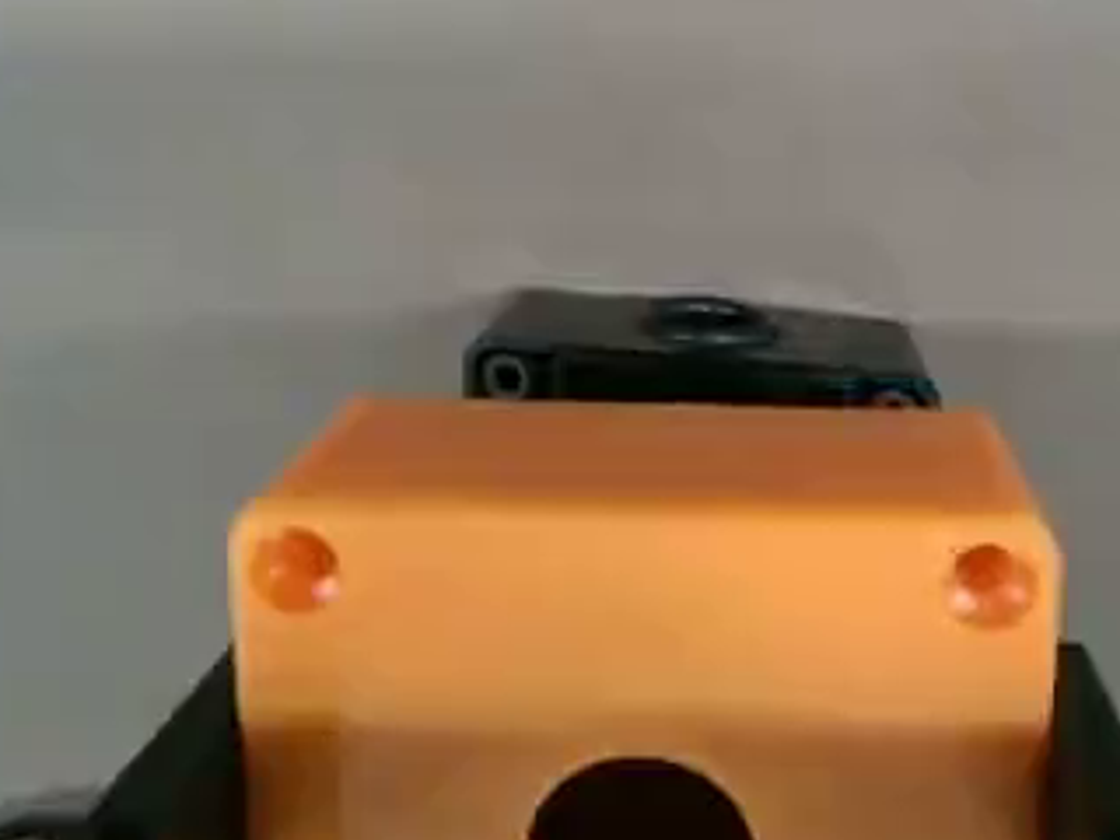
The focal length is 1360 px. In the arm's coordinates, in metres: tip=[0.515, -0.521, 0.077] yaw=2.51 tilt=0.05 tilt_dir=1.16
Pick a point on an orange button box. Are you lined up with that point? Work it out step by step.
Orange button box: pixel (645, 729)
Where the gripper would land: (665, 676)
Offset right in the image ≈ 0.000 m
Offset up in the image ≈ 0.010 m (as if seen from straight overhead; perspective puts the point's pixel below the landing spot)
Image right, in the arm's axes = (cos(yaw), sin(yaw)) = (cos(2.51), sin(2.51)) = (-0.807, 0.590)
Image up, in the arm's axes = (-sin(yaw), cos(yaw)) = (-0.590, -0.807)
Move = offset right × image right + offset up × image up = 0.000 × (-0.807, 0.590) + 0.010 × (-0.590, -0.807) = (-0.006, -0.008) m
New position = tip + move = (0.515, -0.521) + (-0.006, -0.008) = (0.509, -0.529) m
Distance to move = √((-0.006)² + (-0.008)²) = 0.010 m
Lined up (within 0.02 m)? 0.010 < 0.02, so yes
